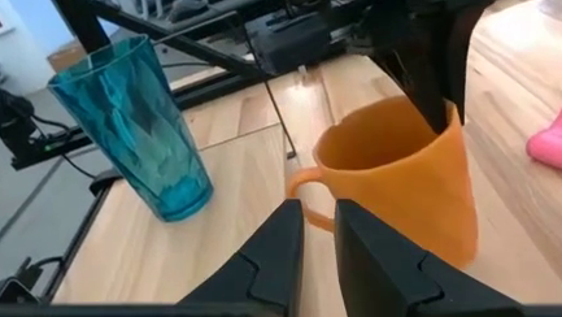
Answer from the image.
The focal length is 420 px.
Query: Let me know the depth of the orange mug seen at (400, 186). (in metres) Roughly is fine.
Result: 0.23 metres.
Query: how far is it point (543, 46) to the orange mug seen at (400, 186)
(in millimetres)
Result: 402 millimetres.
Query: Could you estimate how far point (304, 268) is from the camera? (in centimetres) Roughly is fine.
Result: 35 centimetres.
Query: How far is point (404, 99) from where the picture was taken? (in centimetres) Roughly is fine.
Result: 28 centimetres.
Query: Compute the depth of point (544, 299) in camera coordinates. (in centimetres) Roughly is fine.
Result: 26 centimetres.
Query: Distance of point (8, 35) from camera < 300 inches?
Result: Yes.
